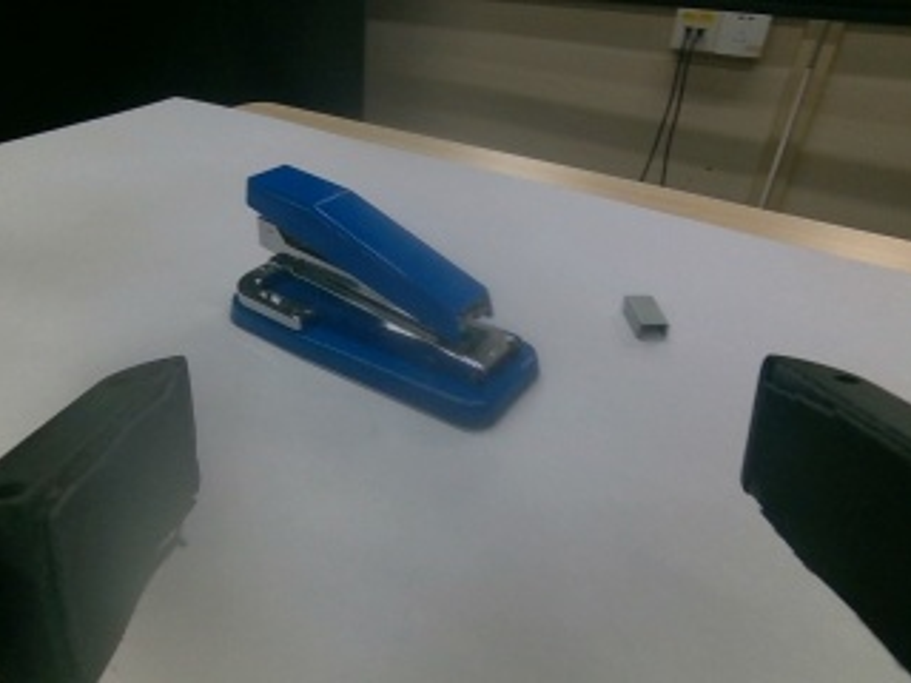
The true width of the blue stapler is 5.9 cm.
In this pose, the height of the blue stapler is 5.8 cm.
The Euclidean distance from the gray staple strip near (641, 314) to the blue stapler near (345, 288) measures 12.8 cm.
